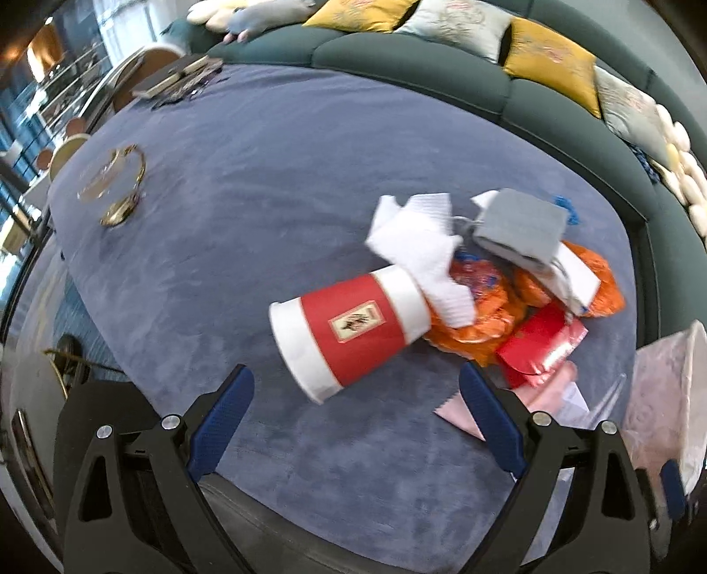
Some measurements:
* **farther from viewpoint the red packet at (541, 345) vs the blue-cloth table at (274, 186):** The blue-cloth table
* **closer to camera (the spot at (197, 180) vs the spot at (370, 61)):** The spot at (197, 180)
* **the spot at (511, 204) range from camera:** 21.4 cm
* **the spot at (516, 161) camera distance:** 32.3 cm
